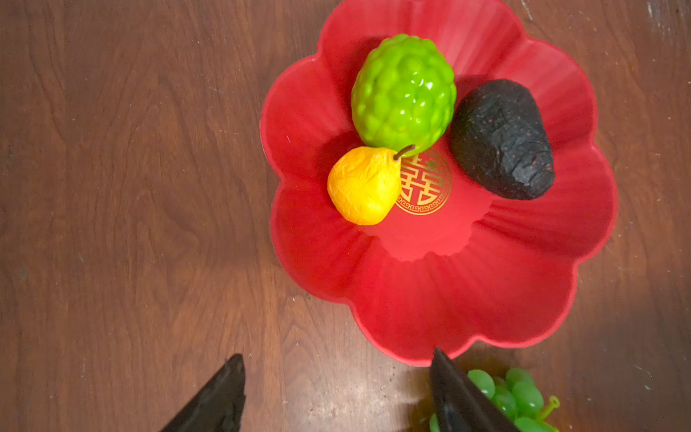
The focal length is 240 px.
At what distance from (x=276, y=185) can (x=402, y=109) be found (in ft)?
0.371

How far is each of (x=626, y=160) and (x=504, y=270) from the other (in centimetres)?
17.6

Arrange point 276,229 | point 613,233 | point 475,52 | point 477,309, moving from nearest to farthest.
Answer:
point 276,229
point 477,309
point 475,52
point 613,233

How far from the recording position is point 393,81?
0.159 metres

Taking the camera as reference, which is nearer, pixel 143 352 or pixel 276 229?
pixel 276 229

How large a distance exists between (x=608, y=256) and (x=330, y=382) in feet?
0.889

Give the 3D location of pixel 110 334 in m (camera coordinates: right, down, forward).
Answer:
(-0.181, 0.085, 0.181)

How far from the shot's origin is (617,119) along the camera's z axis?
245 mm

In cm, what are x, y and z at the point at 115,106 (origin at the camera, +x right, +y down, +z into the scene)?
(-19.2, -8.5, 20.0)

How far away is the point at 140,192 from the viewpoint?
19.5 cm

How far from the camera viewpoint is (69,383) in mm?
174

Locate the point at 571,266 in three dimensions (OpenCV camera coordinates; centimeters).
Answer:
(15.4, 3.2, 17.0)

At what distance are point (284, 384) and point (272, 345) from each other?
29mm

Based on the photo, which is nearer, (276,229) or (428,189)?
(276,229)

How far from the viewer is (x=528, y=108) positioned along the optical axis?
17.6 cm

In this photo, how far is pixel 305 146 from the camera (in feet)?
0.611

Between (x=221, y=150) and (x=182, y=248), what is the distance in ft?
0.268

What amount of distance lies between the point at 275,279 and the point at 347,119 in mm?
138

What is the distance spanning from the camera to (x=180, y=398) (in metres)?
0.180

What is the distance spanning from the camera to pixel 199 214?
0.197m

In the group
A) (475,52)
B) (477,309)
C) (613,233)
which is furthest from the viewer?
(613,233)

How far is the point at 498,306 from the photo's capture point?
0.582 feet

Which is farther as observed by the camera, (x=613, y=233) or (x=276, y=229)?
(x=613, y=233)
